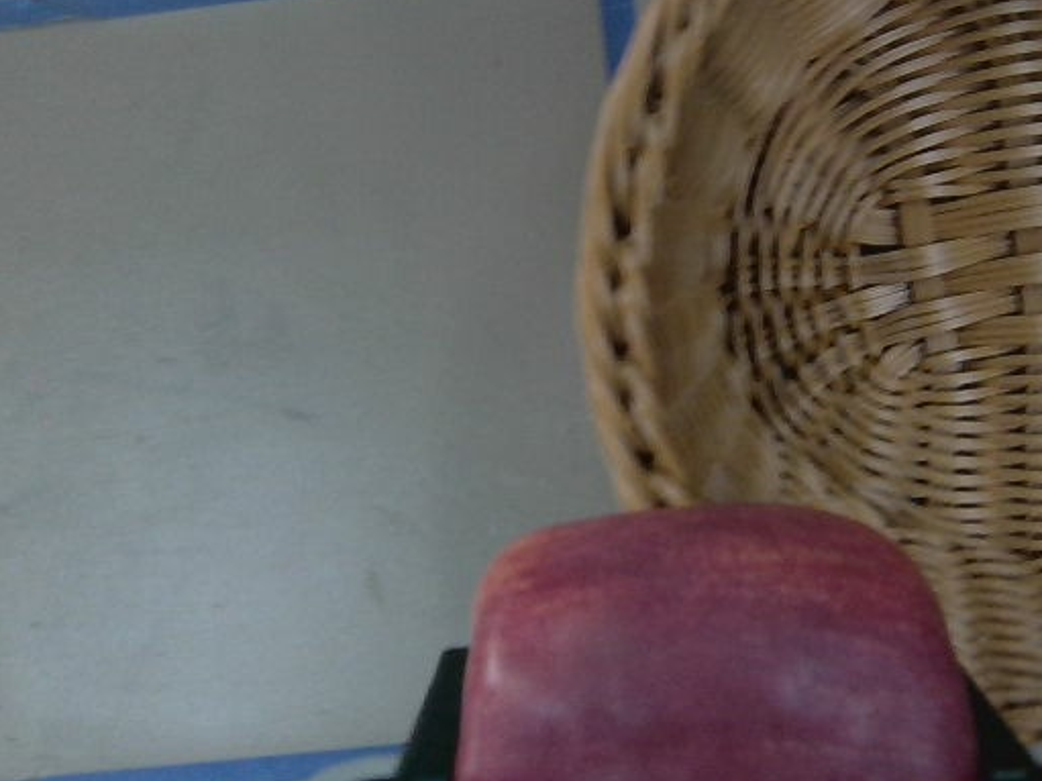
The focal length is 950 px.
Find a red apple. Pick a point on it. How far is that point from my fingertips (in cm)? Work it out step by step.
Where the fingertips would meet: pixel (691, 688), depth ≈ 16.0 cm
Red apple: pixel (714, 671), depth ≈ 11.5 cm
Ahead = object depth − fingertip depth = 11.5 − 16.0 = -4.5 cm
Right of the fingertips ≈ -0.1 cm
Down from the fingertips ≈ -1.8 cm
Distance = √(ahead² + right² + down²) = √((-4.5)² + (-0.1)² + (-1.8)²) = 4.8 cm
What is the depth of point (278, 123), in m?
0.27
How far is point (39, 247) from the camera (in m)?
0.28
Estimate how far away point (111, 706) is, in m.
0.30
